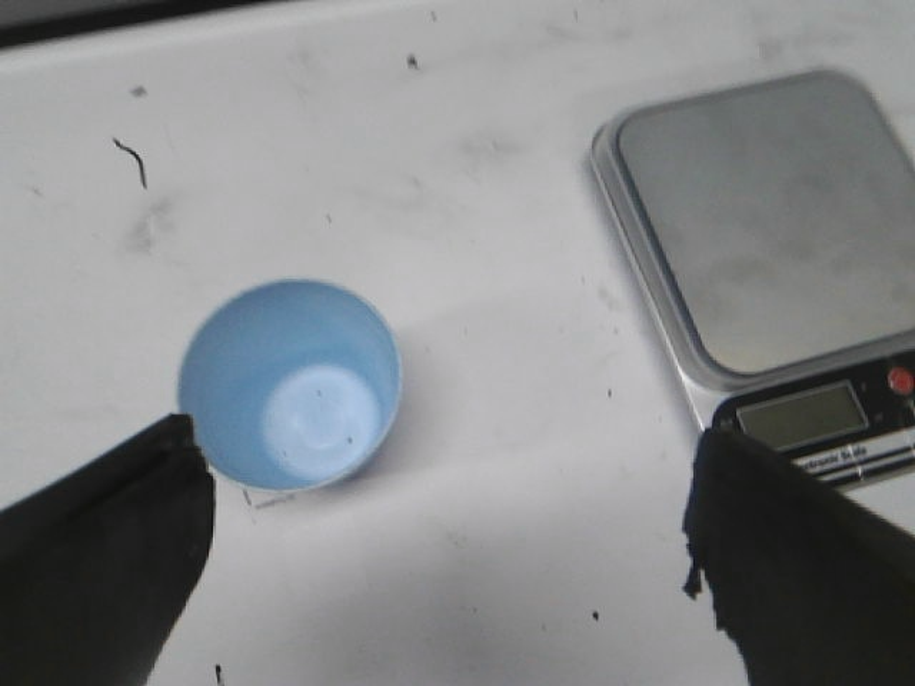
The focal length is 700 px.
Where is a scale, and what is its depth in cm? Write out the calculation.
Location: (761, 199)
Opposite edges: (724, 90), (871, 478)
Size in pixels = sqrt((871 - 724)^2 + (478 - 90)^2) = 415 px
Physical size ≈ 18.9 cm
Depth = focal length * physical size / size in pixels = 700 * 18.9 / 415 = 31.9 cm
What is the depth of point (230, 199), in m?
0.35
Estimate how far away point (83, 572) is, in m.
0.07
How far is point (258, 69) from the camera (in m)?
0.38
